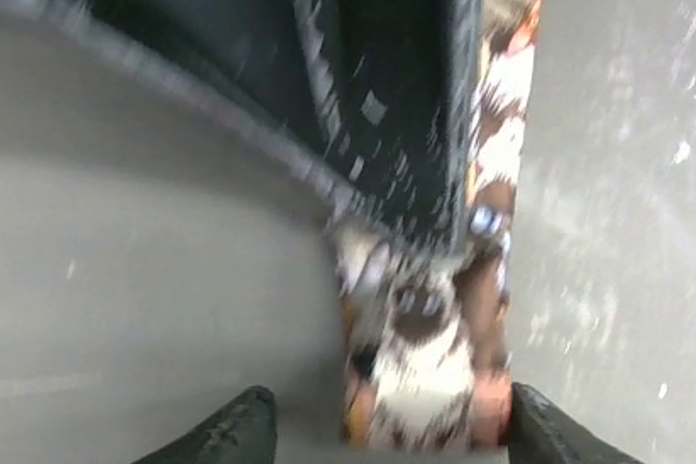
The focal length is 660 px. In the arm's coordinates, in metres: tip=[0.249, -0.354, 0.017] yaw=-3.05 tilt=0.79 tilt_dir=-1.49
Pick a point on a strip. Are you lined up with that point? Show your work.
Strip: pixel (427, 354)
Spot straight below the gripper: (388, 402)
Error right in the image: about 0.006 m
Error up in the image: about 0.014 m
Image right, in the arm's axes = (cos(yaw), sin(yaw)) = (cos(-3.05), sin(-3.05)) = (-0.996, -0.091)
Image up, in the arm's axes = (-sin(yaw), cos(yaw)) = (0.091, -0.996)
Move = error right * image right + error up * image up = 0.006 * (-0.996, -0.091) + 0.014 * (0.091, -0.996) = (-0.005, -0.014) m
Goal = tip + move = (0.249, -0.354) + (-0.005, -0.014) = (0.244, -0.368) m
Length of the move = sqrt((-0.005)^2 + (-0.014)^2) = 0.015 m
Lined up (within 0.02 m)? 0.015 < 0.02, so yes
